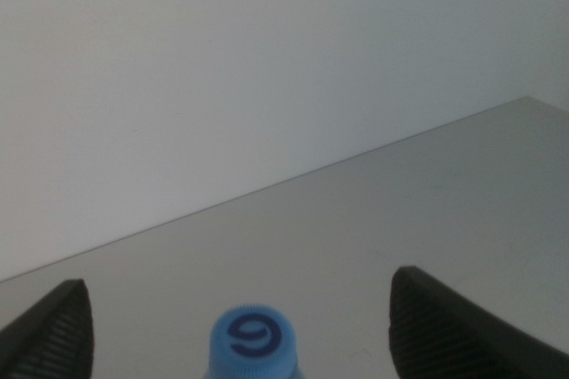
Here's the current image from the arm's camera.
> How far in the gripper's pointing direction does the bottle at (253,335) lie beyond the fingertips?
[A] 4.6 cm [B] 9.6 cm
[A] 4.6 cm
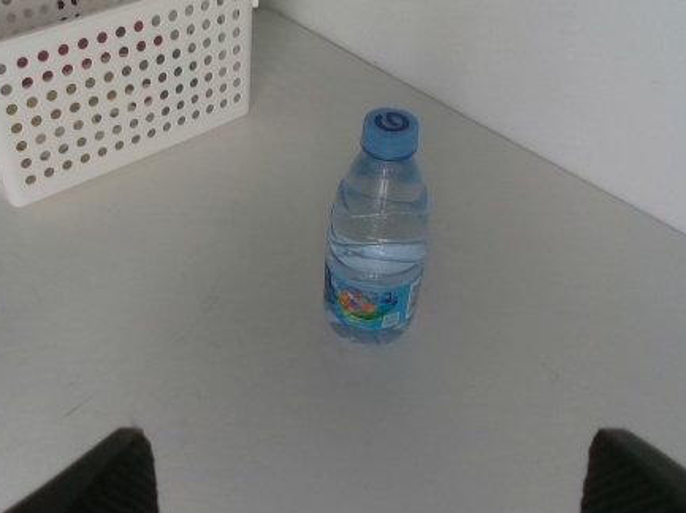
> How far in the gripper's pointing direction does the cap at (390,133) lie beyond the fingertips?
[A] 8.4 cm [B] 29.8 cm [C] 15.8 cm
[B] 29.8 cm
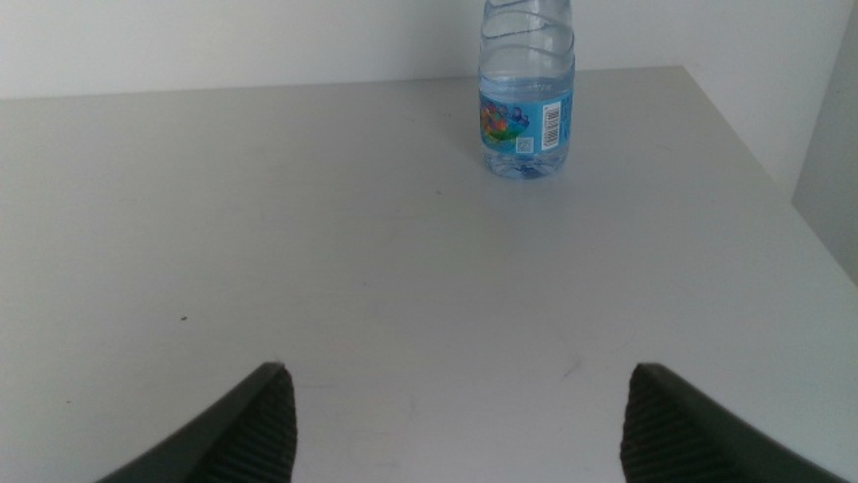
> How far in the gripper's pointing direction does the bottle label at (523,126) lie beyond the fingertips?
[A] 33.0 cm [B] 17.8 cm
[A] 33.0 cm
